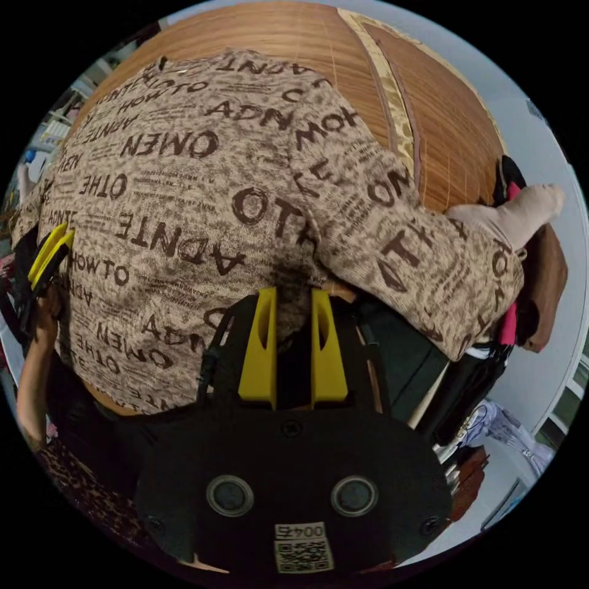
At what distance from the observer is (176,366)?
7.59 inches

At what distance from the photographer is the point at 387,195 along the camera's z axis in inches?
6.46

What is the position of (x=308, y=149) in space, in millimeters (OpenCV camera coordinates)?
(12, -158, 141)

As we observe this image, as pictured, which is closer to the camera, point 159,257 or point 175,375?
point 159,257

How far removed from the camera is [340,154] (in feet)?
0.48

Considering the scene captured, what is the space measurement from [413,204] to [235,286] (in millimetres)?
239

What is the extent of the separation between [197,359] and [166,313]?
70 mm

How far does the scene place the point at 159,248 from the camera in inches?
6.06

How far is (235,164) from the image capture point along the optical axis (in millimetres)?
142

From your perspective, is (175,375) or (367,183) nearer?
(367,183)

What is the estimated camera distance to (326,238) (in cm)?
13.2

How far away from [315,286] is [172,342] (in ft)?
0.63

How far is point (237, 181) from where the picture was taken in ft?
0.48

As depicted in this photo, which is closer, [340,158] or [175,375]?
[340,158]

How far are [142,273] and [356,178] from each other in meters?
0.27

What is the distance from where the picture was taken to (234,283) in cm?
17.5

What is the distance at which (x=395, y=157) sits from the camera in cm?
14.3

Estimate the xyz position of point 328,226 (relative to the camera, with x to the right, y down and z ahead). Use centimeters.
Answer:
(2.6, -6.0, 13.3)

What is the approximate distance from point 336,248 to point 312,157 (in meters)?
0.11

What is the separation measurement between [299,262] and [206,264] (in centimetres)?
9.8

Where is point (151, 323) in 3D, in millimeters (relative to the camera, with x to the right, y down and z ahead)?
(-185, 31, 174)
